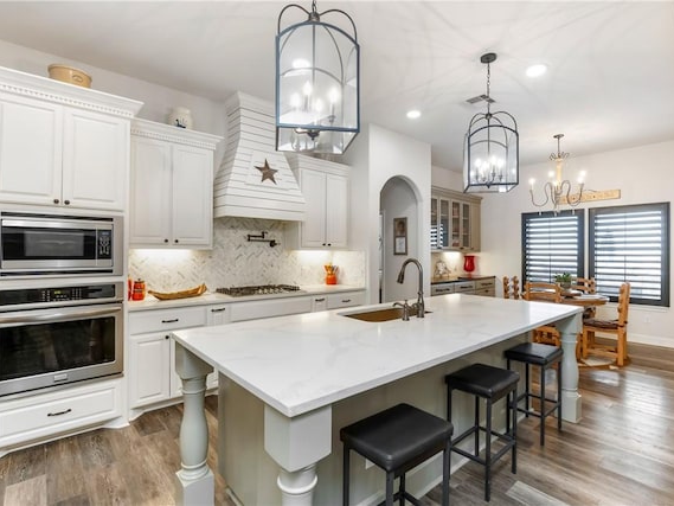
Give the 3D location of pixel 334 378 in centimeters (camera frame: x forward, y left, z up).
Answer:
(132, 1, -45)

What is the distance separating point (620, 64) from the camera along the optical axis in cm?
306

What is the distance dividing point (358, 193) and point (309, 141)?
2.76m

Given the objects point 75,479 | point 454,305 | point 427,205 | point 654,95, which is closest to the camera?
point 75,479

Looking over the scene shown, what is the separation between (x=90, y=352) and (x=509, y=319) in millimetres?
2992

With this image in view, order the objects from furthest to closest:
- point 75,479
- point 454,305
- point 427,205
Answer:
point 427,205, point 454,305, point 75,479

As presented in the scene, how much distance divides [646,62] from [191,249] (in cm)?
433

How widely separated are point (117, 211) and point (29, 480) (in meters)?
1.80

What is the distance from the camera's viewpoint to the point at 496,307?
2.85m

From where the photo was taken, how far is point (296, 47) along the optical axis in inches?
65.9

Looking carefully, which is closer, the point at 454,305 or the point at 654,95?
the point at 454,305

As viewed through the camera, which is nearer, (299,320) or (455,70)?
(299,320)

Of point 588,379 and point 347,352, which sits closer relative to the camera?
point 347,352

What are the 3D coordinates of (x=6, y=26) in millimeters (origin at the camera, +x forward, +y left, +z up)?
(2654, 2389, 1636)

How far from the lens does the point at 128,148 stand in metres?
2.86

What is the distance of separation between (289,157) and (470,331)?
3143 millimetres

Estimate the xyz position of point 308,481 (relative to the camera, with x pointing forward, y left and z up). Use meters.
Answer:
(1.23, 0.10, -0.77)

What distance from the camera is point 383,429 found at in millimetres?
1565

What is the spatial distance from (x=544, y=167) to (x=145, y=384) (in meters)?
6.65

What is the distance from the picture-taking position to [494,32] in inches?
103

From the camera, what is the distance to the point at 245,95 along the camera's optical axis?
3766 millimetres

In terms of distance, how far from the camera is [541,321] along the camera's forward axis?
7.80 feet

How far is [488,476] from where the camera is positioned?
2.01 m
